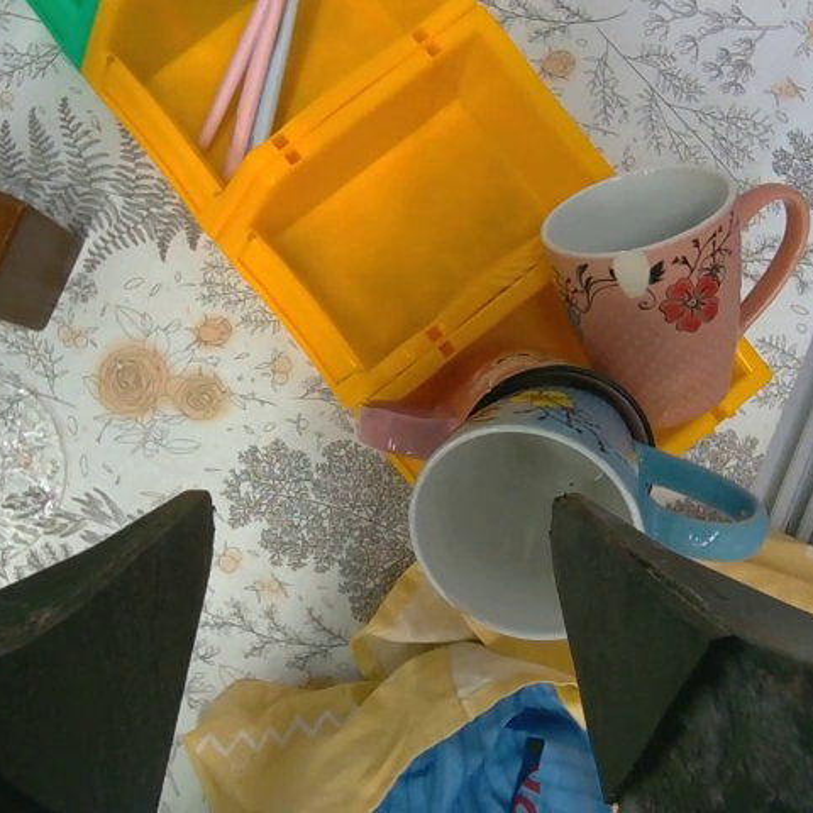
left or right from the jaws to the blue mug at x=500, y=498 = right
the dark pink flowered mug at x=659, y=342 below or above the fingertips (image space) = above
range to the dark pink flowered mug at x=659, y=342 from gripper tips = 20 centimeters
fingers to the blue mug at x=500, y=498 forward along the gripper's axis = 7 centimeters
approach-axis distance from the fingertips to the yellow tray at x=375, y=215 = 29 centimeters
